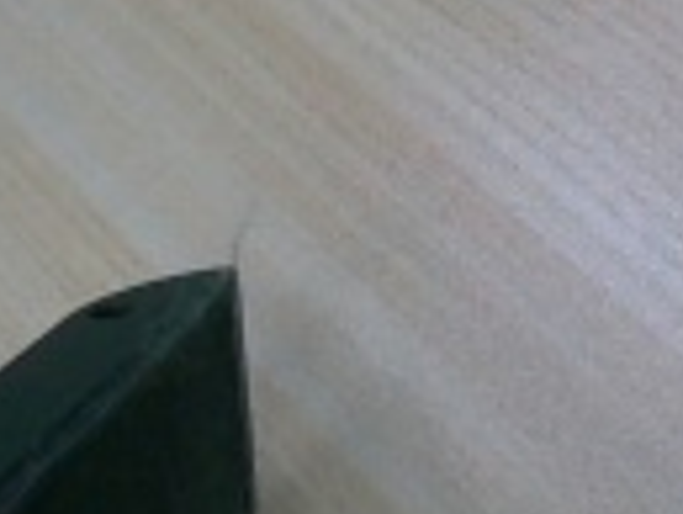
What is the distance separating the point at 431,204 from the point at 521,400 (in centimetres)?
2.3

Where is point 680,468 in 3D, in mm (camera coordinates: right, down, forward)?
(30, 19, 98)

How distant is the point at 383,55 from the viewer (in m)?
0.126

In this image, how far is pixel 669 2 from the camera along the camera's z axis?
12.1 centimetres

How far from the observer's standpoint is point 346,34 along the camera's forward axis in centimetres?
12.8

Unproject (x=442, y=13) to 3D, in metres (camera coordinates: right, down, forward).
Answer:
(0.011, -0.027, 0.127)

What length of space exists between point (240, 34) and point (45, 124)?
0.022 m

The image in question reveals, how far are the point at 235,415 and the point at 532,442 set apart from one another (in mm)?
28

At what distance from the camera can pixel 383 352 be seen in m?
0.110

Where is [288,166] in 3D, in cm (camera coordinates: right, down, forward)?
(-0.5, -0.9, 12.2)

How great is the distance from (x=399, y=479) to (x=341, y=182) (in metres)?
0.032

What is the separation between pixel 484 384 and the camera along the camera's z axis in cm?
10.6

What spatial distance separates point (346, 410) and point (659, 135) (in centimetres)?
4.1

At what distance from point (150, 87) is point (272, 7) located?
0.051 ft

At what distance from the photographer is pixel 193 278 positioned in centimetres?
8.6

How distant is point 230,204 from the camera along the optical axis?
12.1 cm

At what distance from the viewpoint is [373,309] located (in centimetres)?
11.2

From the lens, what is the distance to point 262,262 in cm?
11.7
